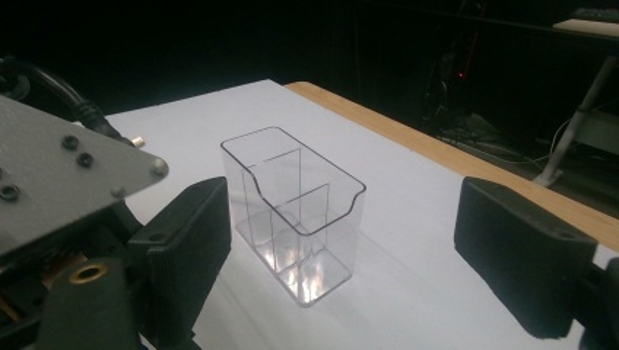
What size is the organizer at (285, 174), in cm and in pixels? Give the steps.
Actual size ≈ 15.8 cm
Edges: (242, 136), (352, 270)
Apparent size = √((352 - 242)² + (270 - 136)²) = 173 px
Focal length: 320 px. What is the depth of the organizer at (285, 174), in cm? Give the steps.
Distance from the camera = focal length × actual size / apparent size = 320 × 15.8 / 173 = 29.2 cm
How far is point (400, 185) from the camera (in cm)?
40.7
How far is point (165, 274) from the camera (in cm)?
6.2
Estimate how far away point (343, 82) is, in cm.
160.0
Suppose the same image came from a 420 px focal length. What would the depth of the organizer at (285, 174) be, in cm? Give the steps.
Distance from the camera = focal length × actual size / apparent size = 420 × 15.8 / 173 = 38.4 cm
